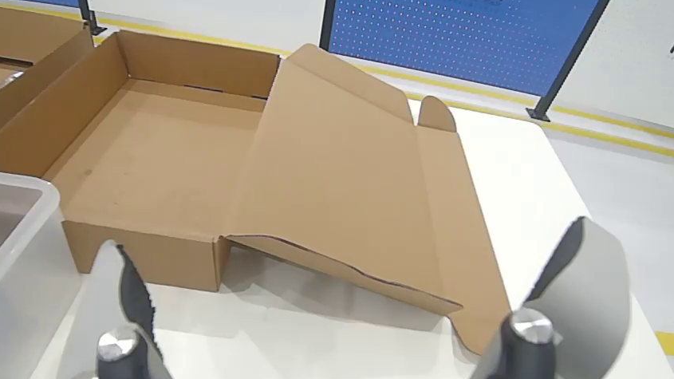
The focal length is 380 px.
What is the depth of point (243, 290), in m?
0.33
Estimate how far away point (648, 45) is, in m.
2.17
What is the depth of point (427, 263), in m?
0.35
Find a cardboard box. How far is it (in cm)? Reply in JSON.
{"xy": [164, 151], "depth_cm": 42.8}
